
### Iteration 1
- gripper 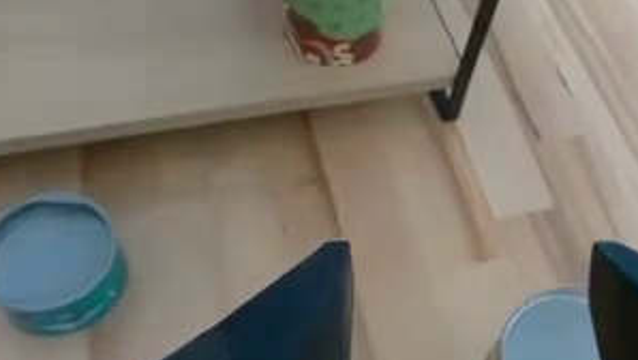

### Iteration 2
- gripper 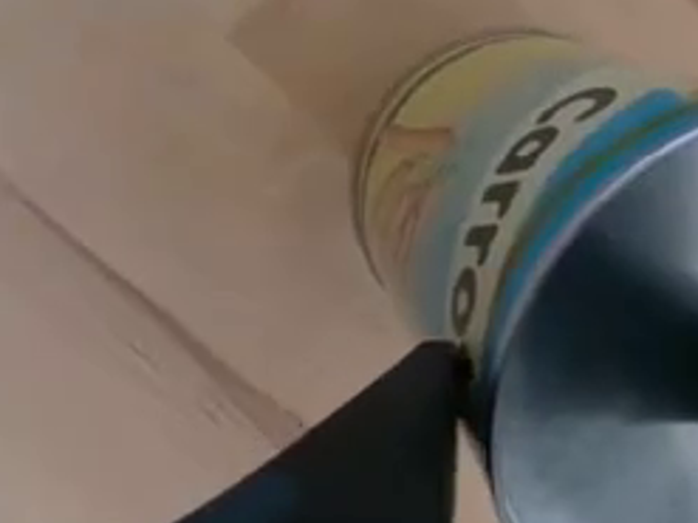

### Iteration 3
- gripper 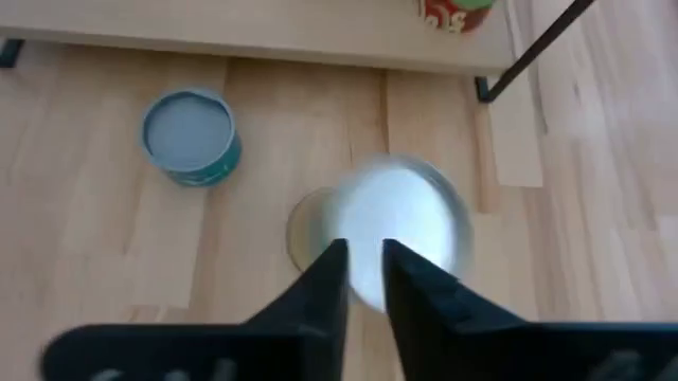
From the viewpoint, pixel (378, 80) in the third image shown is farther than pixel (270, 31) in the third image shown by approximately 5.0 centimetres.
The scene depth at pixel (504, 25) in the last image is 27.5 centimetres.
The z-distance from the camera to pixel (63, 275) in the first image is 35.8 centimetres.
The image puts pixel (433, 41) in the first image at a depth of 43.2 centimetres.
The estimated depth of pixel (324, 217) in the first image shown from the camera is 41.3 centimetres.
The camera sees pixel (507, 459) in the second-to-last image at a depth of 10.1 centimetres.
